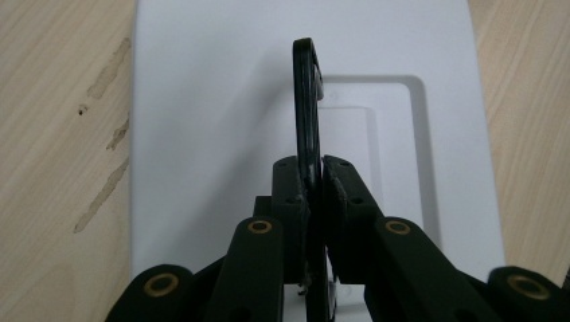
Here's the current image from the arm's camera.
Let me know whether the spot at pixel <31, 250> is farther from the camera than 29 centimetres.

nope

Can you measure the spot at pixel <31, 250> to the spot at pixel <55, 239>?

approx 1.2 centimetres

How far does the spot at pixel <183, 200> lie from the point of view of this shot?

13.4 centimetres.

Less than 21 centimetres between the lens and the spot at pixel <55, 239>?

yep

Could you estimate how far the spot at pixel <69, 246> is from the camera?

That's 15.0 centimetres.

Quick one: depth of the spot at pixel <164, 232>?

It's 13.2 centimetres away.

